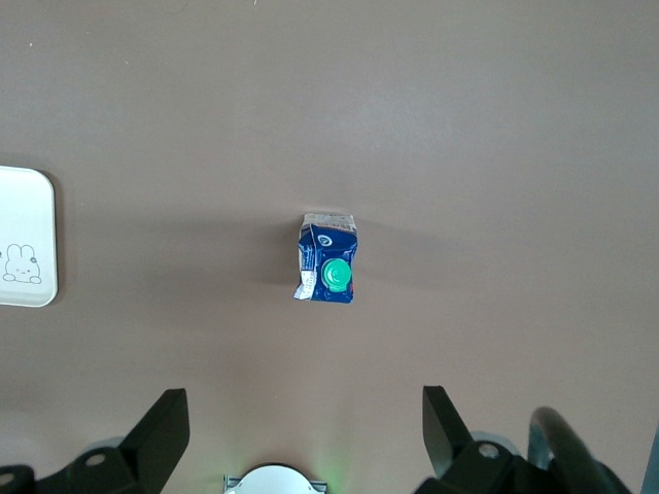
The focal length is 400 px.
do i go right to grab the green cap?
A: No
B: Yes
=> B
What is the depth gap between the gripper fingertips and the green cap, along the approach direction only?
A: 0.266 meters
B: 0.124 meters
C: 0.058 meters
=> A
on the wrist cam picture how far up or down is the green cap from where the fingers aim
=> 0.003 meters up.
